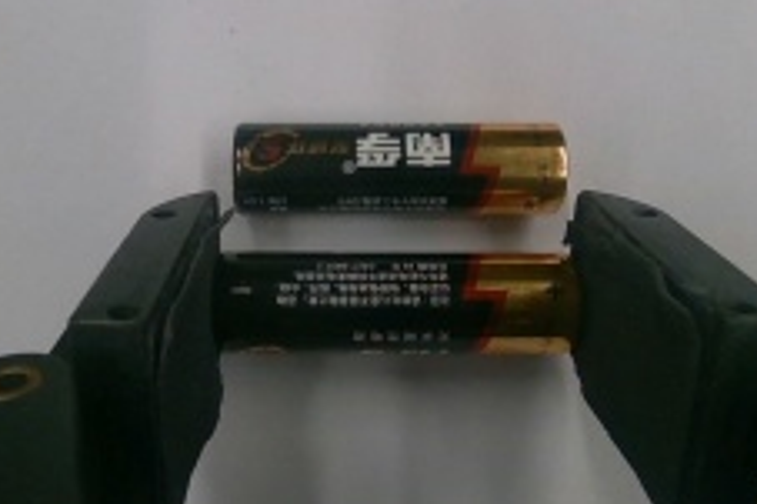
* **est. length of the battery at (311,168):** 4.9cm
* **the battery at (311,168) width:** 1.3cm
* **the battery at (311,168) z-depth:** 10.4cm
